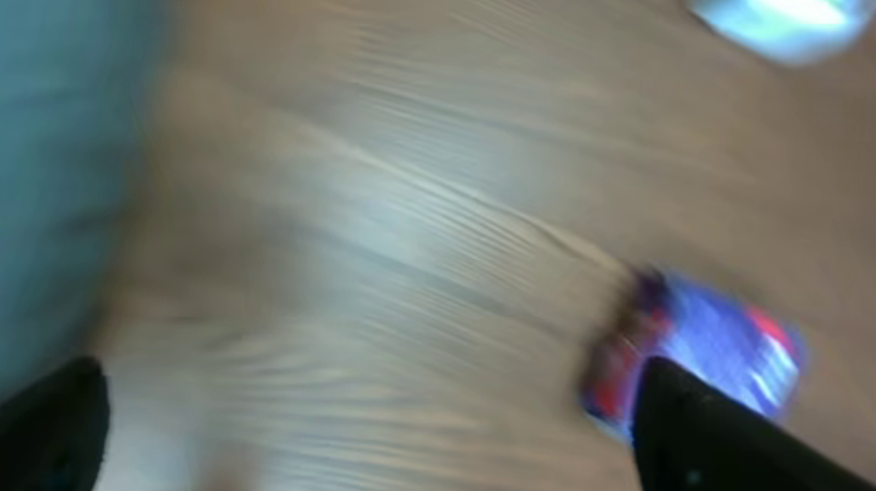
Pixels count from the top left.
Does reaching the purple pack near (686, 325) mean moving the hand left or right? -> right
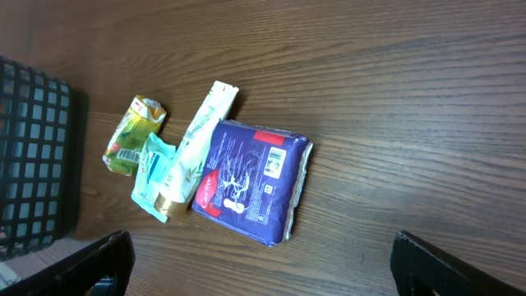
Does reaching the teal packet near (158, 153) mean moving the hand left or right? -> left
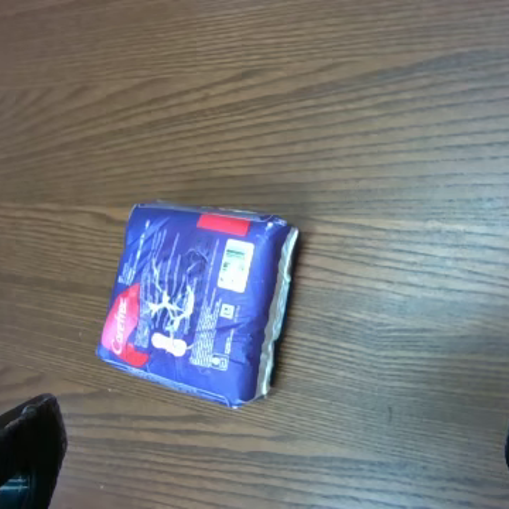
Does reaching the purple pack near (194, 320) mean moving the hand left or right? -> left
